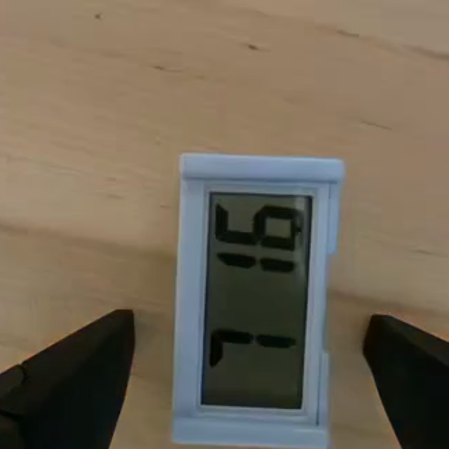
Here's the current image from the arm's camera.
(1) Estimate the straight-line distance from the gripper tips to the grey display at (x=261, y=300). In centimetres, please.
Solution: 1.8 centimetres
